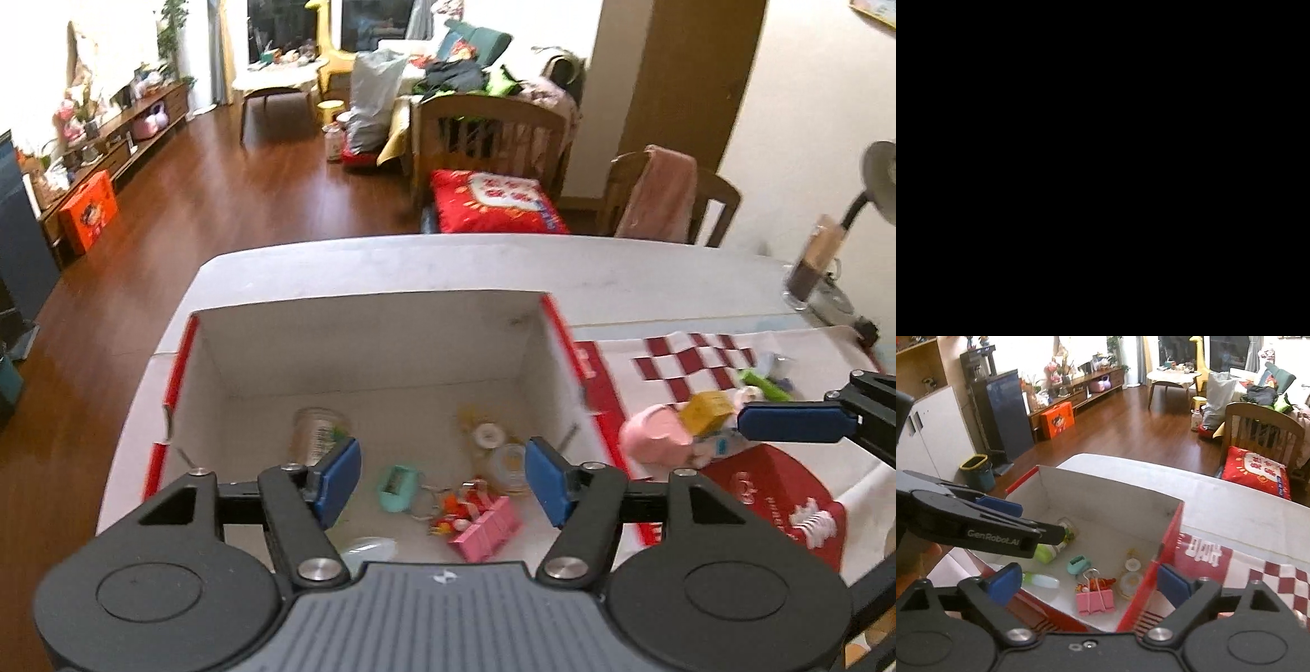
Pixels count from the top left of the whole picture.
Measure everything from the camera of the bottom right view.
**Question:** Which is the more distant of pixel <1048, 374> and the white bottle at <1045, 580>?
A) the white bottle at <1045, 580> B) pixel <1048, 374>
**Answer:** B

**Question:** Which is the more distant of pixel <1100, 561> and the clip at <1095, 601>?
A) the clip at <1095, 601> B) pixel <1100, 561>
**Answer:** B

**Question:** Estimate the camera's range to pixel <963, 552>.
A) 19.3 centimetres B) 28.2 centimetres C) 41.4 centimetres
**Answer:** C

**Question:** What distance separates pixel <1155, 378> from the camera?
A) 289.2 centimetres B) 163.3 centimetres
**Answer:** A

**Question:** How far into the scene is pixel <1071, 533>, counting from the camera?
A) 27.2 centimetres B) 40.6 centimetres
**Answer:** B

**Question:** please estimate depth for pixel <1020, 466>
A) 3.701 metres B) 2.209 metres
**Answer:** B

